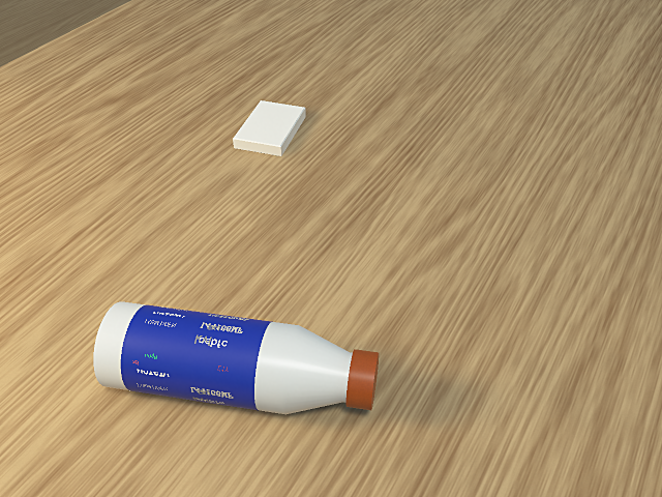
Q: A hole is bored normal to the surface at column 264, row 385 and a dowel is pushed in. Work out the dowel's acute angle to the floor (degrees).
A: 30
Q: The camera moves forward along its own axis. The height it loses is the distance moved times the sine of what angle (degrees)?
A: 44
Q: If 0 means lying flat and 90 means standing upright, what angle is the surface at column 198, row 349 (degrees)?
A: 27
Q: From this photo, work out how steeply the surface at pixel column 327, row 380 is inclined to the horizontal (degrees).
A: 49
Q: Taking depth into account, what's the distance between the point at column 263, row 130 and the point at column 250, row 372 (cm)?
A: 26
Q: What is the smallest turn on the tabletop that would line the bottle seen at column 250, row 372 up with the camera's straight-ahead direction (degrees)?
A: 79
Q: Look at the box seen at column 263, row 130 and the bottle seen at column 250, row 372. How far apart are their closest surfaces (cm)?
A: 19
